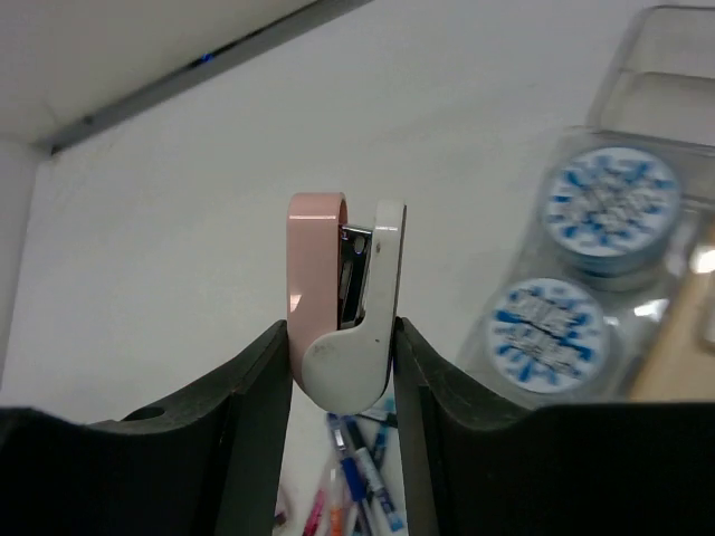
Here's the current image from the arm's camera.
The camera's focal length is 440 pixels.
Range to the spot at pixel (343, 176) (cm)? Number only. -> 39.3
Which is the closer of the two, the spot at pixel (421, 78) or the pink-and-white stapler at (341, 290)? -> pink-and-white stapler at (341, 290)
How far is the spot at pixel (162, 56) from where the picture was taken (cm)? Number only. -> 54.7
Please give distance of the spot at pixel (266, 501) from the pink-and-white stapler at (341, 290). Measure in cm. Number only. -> 5.9
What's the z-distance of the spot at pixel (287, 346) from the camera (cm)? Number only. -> 12.5
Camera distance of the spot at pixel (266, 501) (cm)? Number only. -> 9.6
